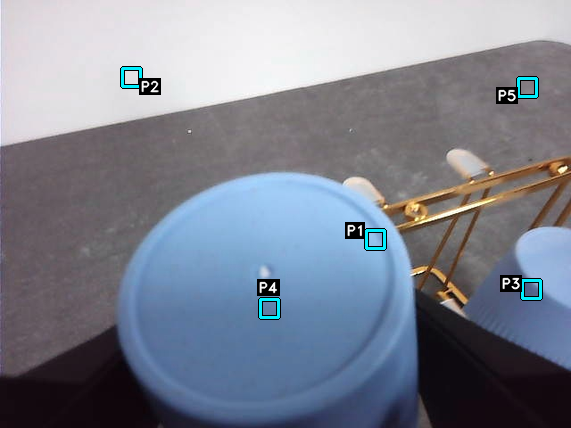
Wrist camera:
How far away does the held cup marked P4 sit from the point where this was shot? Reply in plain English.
About 3.1 in from the camera.
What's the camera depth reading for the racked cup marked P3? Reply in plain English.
8.2 in from the camera.
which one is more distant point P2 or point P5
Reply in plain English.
Probably point P5.
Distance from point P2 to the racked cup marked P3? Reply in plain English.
Just about 19.1 in.
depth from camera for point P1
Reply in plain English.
That's 3.4 in.
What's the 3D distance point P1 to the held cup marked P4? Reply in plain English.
1.0 in
